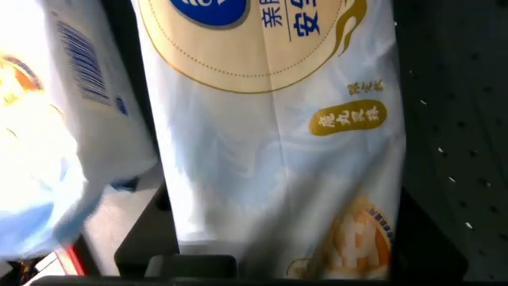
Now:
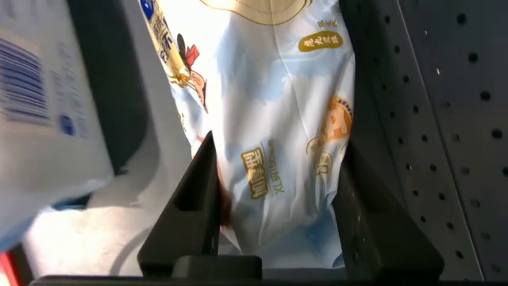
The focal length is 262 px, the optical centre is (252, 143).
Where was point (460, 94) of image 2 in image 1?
[490, 45]
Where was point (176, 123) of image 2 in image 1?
hidden
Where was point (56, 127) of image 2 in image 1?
[116, 108]
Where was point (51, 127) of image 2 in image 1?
[112, 106]
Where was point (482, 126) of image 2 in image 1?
out of view
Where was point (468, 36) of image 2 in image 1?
out of view
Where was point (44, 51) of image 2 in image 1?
[95, 37]
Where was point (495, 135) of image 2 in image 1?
out of view
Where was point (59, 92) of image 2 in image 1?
[111, 76]
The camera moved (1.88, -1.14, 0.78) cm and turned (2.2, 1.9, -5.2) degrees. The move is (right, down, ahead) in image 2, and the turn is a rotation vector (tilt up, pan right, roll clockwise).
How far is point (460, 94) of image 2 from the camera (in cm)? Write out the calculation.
Same point in image 1: (490, 45)
Lens distortion: small
Corrected for the turn = (490, 45) rotated by (-2.2, -1.9, 5.2) degrees = (479, 80)
Shift in x = 479 - 460 = 19 px
Pixels from centre = 479 - 252 = 227 px
Depth = (focal length * move right - pixels from centre * move ahead) / shift = (262 * 1.88 - 227 * 0.78) / 19 = (492.56 - 177.06) / 19 = 315.5 / 19 = 16.6 cm
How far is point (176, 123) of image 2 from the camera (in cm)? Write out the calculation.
Same point in image 1: hidden, so can't triangulate
Estimated depth: about 19.2 cm
